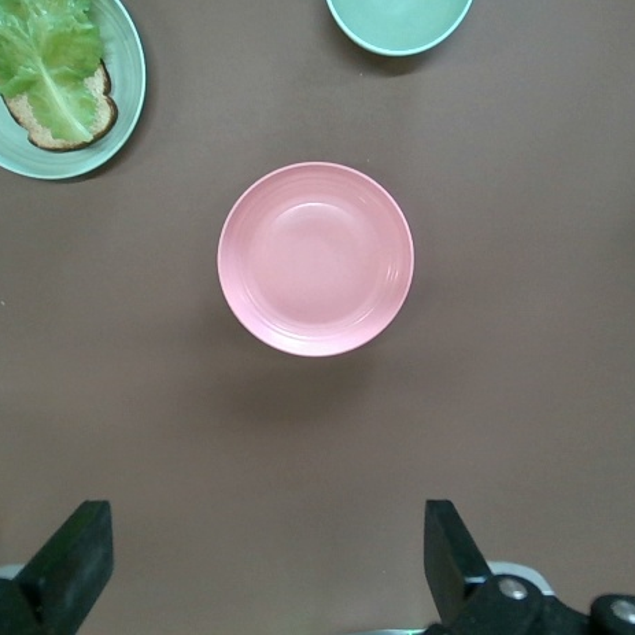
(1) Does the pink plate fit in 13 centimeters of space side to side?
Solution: No
